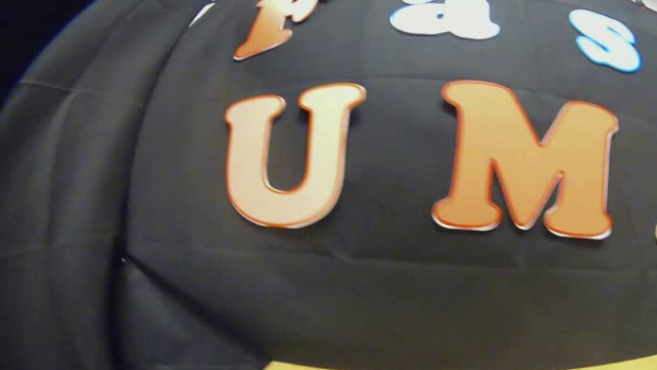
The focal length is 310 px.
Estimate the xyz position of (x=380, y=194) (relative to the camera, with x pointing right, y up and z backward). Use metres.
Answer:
(0.096, -0.020, -0.564)

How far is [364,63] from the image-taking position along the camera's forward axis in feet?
1.94

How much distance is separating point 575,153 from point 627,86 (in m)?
0.29

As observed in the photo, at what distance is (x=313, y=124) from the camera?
1.954 feet

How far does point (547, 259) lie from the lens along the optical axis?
1.516 feet

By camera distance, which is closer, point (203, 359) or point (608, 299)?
point (608, 299)

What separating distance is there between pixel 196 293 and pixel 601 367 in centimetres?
107.9

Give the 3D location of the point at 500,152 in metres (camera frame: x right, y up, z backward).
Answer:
(0.310, 0.082, -0.499)

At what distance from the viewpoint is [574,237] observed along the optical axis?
0.45 metres

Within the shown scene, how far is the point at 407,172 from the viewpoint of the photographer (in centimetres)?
55.2

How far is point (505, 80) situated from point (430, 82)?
151 mm

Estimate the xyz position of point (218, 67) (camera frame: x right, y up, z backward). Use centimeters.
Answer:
(-29.1, 33.9, -67.1)

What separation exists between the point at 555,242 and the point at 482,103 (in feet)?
1.14

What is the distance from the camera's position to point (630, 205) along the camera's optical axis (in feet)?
1.35

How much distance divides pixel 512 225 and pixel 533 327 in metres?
0.27

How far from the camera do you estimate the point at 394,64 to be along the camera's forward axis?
58.1cm

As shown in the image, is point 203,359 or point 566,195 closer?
point 566,195

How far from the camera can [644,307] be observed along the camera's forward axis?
36.7cm

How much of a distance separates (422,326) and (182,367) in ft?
2.19

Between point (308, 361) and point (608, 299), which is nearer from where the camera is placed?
point (608, 299)

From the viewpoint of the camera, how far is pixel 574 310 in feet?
1.42
